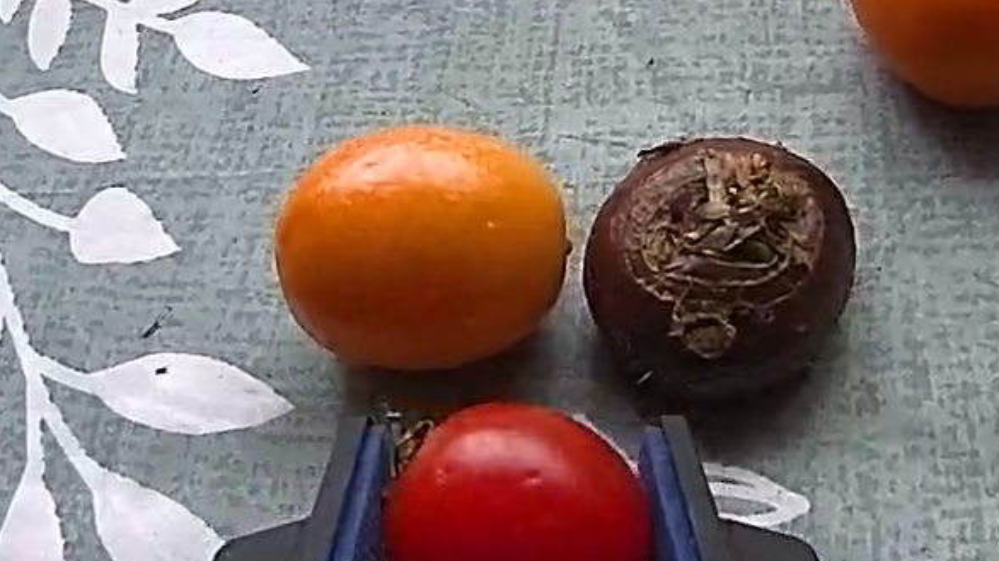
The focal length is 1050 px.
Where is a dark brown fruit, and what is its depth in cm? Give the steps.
Position in the image: (720, 260)
Endpoints: (583, 271), (853, 271)
Apparent size = 853 - 583 = 270 px
True size ≈ 3.9 cm
Distance = focal length × true size / apparent size = 1050 × 3.9 / 270 = 15.2 cm
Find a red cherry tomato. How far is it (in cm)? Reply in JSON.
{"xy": [512, 520], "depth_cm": 10.3}
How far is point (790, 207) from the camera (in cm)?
14.5
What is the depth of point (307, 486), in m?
0.16
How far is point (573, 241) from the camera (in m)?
0.18
